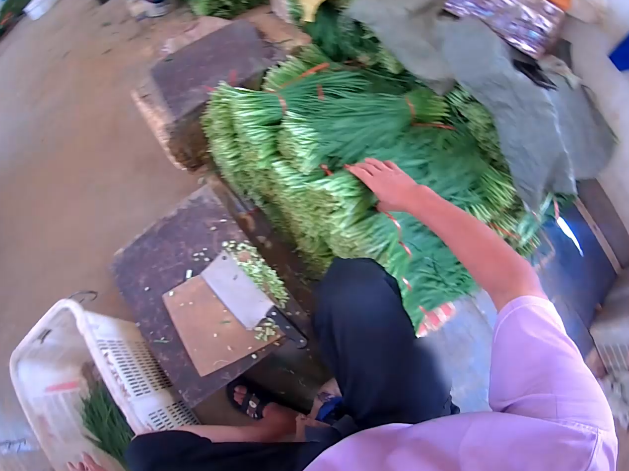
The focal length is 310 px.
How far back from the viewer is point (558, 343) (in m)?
0.226

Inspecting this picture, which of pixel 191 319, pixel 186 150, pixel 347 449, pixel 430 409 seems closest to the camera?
pixel 347 449

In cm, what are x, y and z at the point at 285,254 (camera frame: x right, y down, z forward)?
(-9.3, 6.0, 97.8)

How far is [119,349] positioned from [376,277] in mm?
714

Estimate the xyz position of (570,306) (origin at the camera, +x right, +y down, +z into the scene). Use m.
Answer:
(1.003, 0.284, 0.854)

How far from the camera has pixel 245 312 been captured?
2.115 ft

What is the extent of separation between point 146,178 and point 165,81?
422 mm

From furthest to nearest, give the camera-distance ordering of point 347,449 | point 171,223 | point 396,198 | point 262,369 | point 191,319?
point 262,369 > point 171,223 > point 191,319 > point 396,198 > point 347,449

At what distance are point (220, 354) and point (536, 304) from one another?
0.616 metres

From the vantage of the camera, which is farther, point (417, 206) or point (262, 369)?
point (262, 369)

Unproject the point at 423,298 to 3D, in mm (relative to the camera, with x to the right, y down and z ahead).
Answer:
(316, 183, 832)

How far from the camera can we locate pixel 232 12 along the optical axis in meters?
1.352

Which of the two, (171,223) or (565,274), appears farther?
(565,274)

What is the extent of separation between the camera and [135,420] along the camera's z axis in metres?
0.516

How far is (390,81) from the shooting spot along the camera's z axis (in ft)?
2.817

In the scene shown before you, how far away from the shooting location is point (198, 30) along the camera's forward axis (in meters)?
1.267

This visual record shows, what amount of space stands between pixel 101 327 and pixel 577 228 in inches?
70.42

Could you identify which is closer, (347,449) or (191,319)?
(347,449)

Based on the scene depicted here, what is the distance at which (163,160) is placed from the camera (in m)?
1.066

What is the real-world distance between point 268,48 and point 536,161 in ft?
2.943

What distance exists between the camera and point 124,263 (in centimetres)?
70.3

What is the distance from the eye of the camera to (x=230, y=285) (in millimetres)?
664

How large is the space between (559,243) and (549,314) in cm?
98.5
